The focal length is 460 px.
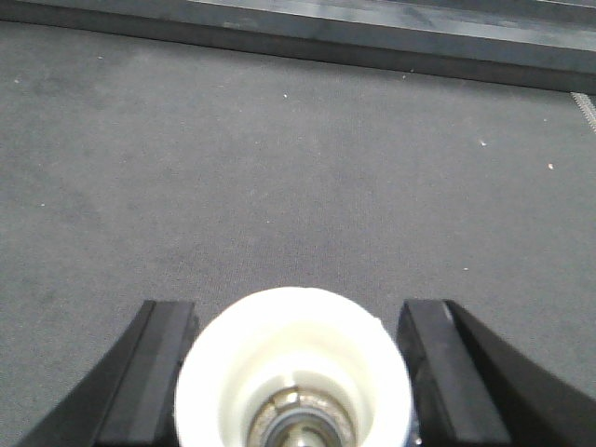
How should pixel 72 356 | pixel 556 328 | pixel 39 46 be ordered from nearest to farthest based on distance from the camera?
pixel 72 356
pixel 556 328
pixel 39 46

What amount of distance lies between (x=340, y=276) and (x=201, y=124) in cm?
32.5

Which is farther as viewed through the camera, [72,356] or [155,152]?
[155,152]

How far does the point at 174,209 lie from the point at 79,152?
173mm

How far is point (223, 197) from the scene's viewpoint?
576mm

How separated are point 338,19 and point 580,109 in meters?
0.442

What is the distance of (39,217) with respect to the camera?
535mm

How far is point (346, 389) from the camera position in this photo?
0.344ft

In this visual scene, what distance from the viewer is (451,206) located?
604 millimetres

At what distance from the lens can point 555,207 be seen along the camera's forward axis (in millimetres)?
619

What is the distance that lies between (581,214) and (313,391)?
62.7 centimetres

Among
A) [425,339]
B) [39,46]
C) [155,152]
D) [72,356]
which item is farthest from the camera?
[39,46]

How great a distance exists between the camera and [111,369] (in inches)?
3.38

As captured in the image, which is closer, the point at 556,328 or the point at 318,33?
the point at 556,328

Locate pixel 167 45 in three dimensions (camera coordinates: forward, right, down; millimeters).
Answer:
(836, -235, -295)

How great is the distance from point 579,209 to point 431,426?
645 millimetres

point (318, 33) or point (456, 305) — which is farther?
point (318, 33)

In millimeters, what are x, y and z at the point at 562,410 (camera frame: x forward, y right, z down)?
(70, 40, 30)

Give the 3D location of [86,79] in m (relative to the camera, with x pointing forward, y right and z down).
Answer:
(0.737, -0.336, -0.205)

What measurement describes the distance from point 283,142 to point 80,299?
33.8cm

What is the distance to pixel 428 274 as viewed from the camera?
0.521m

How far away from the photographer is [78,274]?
1.579ft

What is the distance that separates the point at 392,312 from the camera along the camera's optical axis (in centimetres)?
48.0
